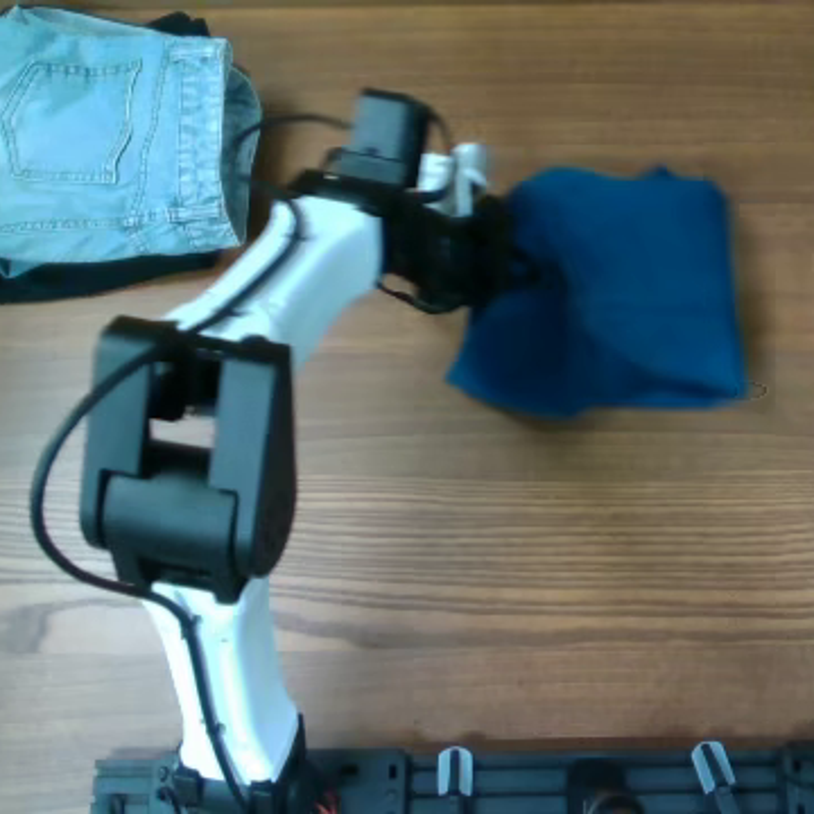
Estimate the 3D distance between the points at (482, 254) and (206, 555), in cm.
38.1
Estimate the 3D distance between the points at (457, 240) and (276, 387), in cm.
33.9
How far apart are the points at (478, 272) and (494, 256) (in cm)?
2.0
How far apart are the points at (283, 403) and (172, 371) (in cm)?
6.9
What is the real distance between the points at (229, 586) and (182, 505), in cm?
5.0
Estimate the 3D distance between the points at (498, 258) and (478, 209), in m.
0.051
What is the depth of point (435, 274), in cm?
81.0
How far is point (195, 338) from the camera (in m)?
0.519
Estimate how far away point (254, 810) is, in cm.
68.0
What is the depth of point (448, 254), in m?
0.804
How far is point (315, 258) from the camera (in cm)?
60.2
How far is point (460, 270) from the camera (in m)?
0.820
